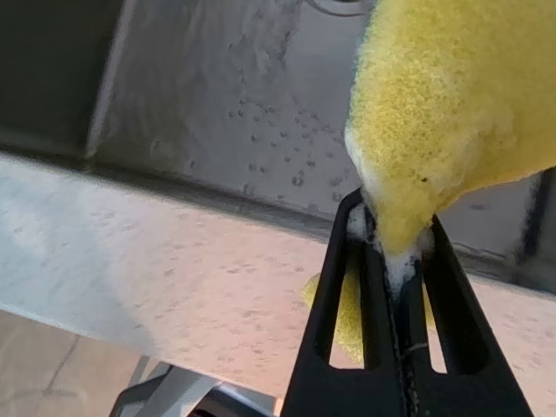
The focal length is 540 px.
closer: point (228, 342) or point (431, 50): point (431, 50)
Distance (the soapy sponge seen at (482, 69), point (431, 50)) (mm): 9
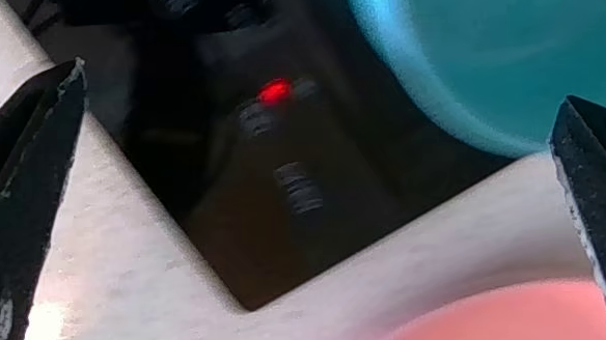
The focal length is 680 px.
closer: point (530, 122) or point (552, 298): point (530, 122)
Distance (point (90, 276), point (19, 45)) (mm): 85
